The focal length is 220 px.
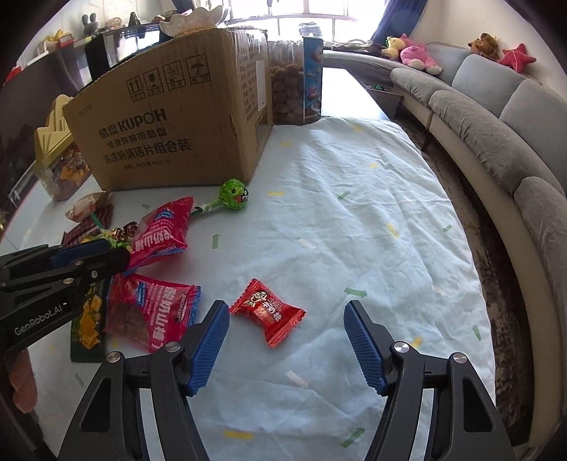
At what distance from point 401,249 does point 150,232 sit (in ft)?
0.62

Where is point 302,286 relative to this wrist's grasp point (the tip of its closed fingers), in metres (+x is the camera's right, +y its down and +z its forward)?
(0.009, -0.009, 0.012)

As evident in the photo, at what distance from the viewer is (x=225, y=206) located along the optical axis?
190 millimetres

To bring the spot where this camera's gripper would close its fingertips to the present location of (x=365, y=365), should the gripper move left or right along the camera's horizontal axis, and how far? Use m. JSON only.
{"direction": "right", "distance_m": 0.033}

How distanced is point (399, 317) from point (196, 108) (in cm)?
21.0

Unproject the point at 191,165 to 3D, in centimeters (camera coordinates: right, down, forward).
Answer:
(-9.1, -7.6, 18.6)

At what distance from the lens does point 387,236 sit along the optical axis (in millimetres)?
163

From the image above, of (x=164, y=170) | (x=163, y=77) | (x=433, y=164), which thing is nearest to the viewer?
(x=163, y=77)

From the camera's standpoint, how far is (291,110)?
0.891ft

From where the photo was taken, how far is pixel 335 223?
0.17 metres

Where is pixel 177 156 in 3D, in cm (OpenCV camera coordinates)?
(-10.4, -8.4, 17.7)

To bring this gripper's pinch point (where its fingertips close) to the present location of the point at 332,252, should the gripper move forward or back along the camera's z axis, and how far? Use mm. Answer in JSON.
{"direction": "forward", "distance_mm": 27}

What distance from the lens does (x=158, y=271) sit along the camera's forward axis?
15.1 centimetres

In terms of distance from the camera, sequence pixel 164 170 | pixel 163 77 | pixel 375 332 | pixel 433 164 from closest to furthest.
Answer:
pixel 375 332
pixel 163 77
pixel 164 170
pixel 433 164

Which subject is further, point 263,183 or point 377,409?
point 263,183

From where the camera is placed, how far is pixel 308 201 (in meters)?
0.19

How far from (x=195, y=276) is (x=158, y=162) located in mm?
128

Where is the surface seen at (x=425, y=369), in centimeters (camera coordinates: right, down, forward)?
(5.3, 4.8, 6.1)

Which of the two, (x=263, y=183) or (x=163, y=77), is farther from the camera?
(x=263, y=183)

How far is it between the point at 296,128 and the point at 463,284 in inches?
10.83

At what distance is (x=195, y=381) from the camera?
0.06m

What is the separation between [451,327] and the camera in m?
0.11

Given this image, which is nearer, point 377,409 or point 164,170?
point 377,409

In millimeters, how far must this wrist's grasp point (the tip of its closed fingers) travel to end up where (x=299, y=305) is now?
8

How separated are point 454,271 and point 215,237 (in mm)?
199

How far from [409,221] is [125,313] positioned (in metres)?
0.24

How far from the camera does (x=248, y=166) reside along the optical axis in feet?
0.63
